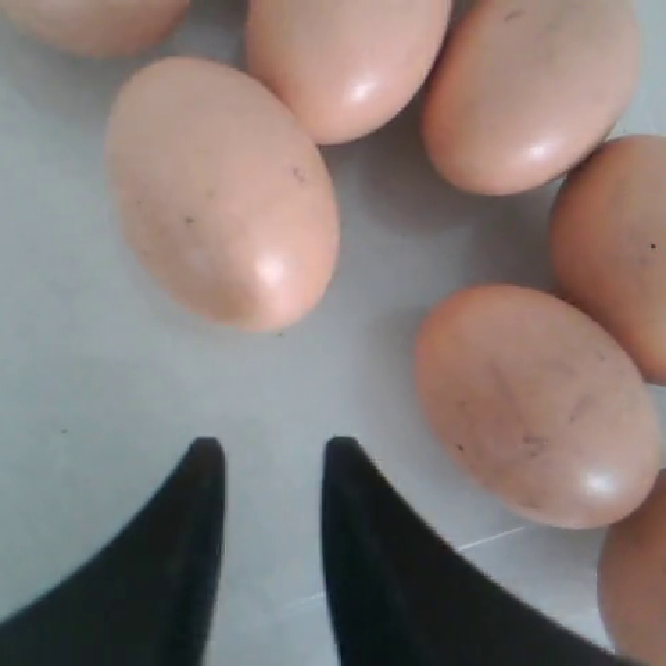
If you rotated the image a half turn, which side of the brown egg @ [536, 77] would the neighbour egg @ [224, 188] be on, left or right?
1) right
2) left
1)
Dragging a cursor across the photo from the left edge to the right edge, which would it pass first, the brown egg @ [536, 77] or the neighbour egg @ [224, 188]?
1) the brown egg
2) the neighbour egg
2)
